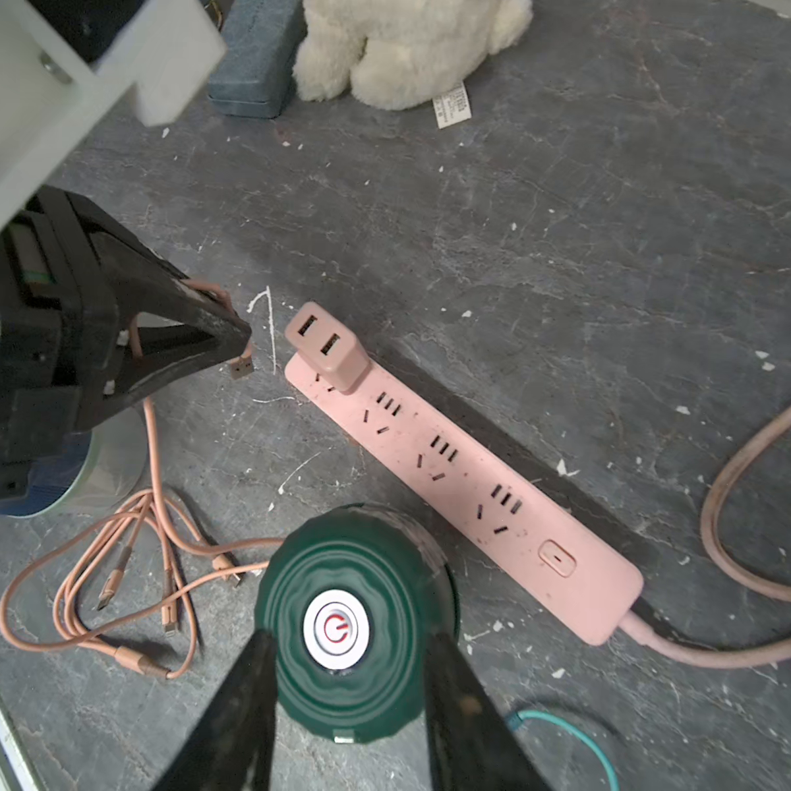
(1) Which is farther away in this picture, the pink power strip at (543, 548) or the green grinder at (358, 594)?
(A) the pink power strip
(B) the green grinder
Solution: A
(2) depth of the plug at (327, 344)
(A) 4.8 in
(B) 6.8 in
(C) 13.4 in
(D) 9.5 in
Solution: D
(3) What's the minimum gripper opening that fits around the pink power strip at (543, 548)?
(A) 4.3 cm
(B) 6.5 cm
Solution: A
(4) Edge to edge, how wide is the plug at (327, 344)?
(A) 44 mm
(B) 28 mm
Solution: B
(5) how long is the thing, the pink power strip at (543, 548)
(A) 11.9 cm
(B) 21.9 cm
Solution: B
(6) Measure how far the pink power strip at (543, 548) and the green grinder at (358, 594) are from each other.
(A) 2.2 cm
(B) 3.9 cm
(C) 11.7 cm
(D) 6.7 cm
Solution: C
